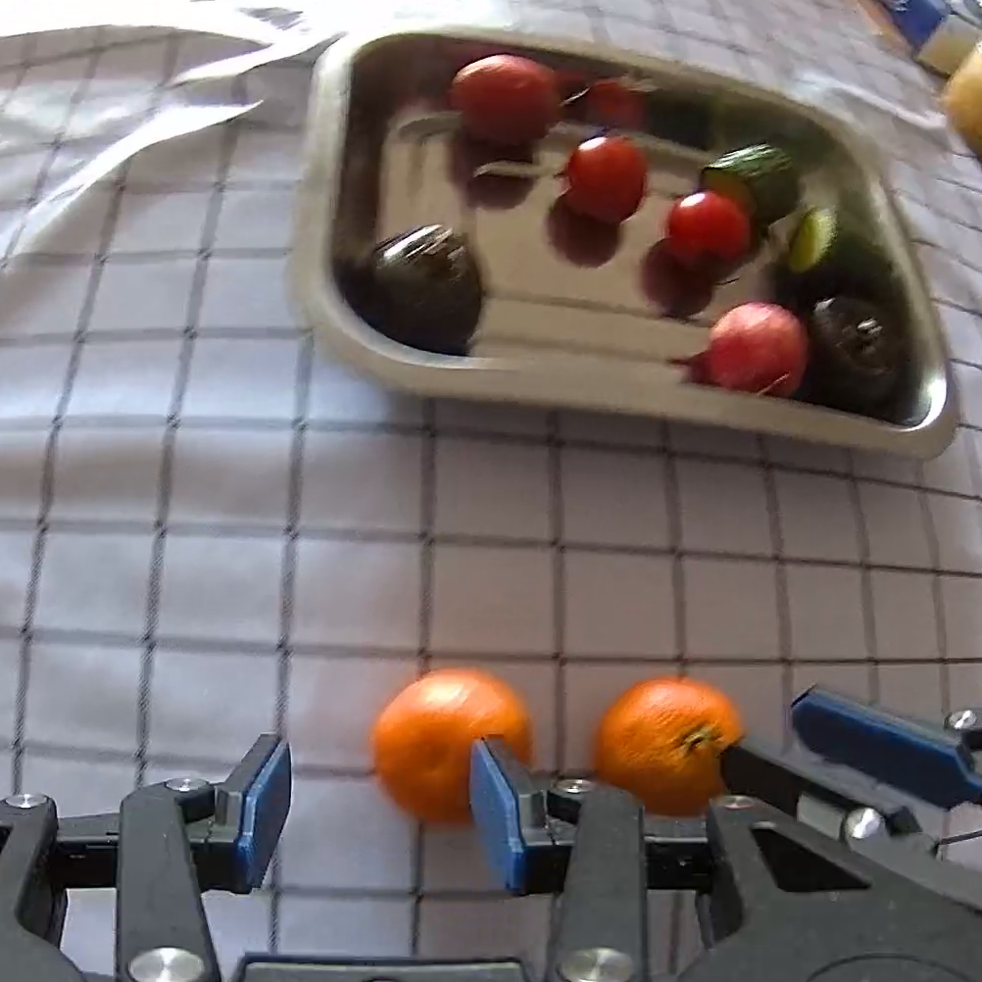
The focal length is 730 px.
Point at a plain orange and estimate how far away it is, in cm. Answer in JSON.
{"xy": [441, 737], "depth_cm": 17.6}
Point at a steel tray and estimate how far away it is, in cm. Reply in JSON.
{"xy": [323, 267], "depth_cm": 20.7}
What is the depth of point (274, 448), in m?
0.227
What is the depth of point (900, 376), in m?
0.232
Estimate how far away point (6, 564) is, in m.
0.214
